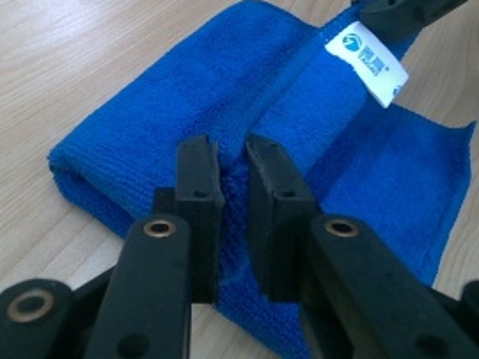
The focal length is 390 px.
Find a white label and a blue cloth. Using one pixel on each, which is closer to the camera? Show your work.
White label: at (357, 47), depth ~ 15.4 cm
Blue cloth: at (247, 75), depth ~ 19.1 cm
Depths: 15.4 < 19.1
Answer: white label
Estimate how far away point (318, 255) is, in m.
0.062
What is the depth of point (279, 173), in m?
0.080
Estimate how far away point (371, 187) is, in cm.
17.5
